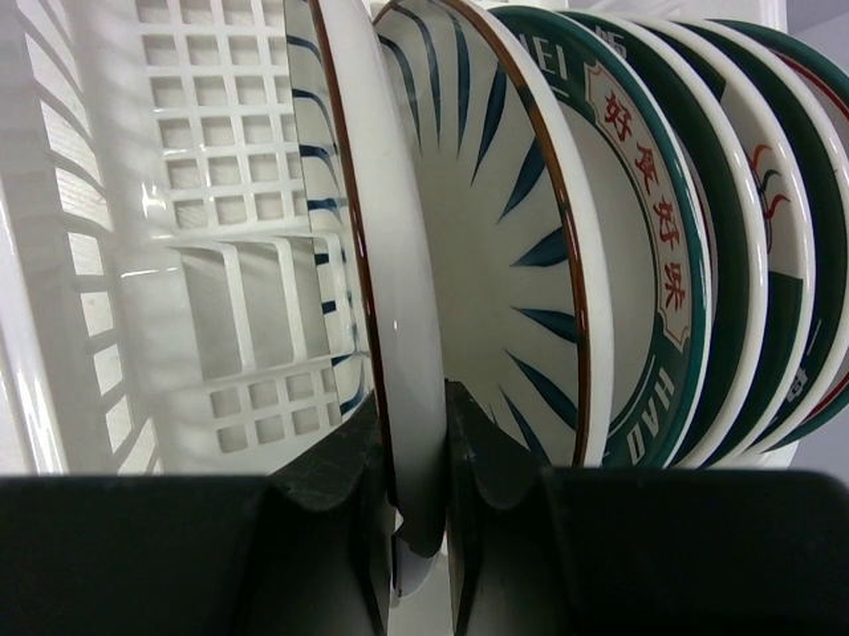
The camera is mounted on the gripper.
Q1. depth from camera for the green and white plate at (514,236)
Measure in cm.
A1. about 13.1cm

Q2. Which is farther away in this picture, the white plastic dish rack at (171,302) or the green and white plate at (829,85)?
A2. the white plastic dish rack

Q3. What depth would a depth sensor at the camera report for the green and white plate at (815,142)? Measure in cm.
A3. about 15.7cm

